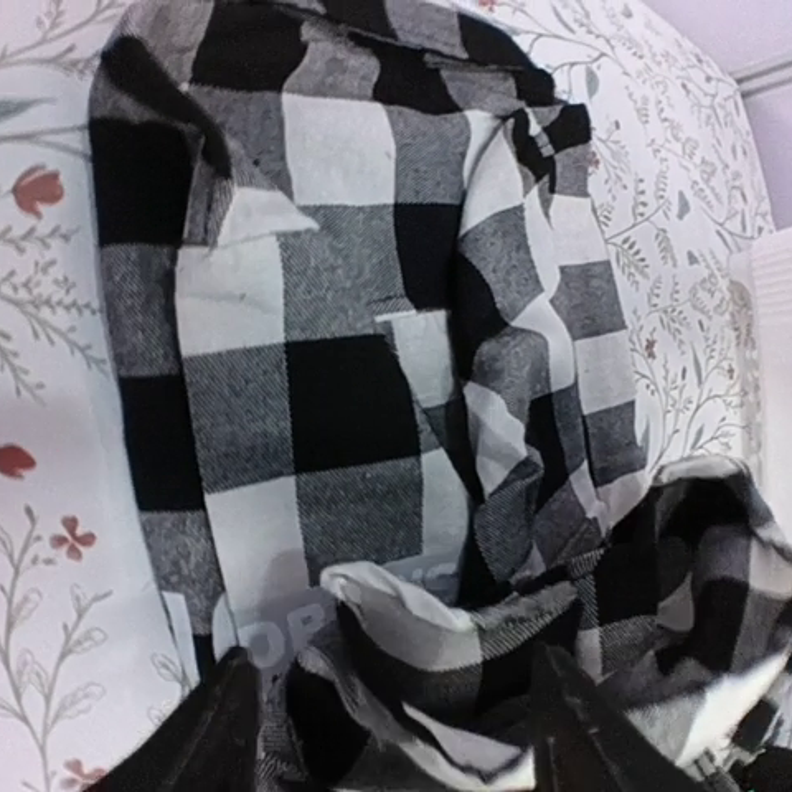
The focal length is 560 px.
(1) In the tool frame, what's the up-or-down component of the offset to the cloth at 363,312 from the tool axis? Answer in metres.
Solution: Up: 0.040 meters
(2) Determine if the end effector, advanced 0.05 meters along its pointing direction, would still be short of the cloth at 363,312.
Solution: Yep
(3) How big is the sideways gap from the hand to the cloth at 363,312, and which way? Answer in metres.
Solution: Left: 0.009 meters
